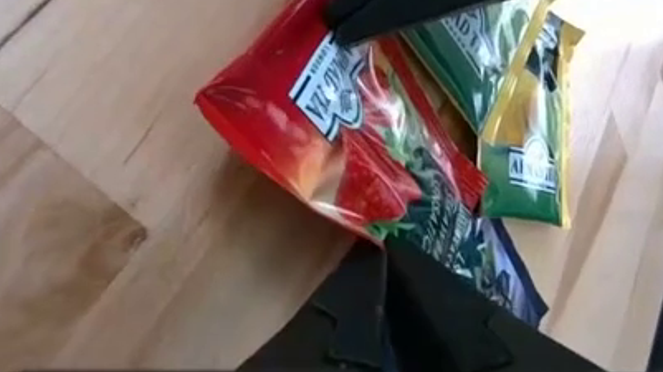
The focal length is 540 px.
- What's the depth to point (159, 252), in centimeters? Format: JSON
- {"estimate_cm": 9.3}
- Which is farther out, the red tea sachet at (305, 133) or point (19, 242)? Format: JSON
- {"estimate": "red tea sachet at (305, 133)"}
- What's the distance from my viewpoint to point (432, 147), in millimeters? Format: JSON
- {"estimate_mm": 134}
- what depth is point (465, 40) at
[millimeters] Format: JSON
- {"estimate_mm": 141}
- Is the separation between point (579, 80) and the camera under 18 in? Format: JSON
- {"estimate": true}
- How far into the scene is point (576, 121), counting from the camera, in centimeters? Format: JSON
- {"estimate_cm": 21.1}
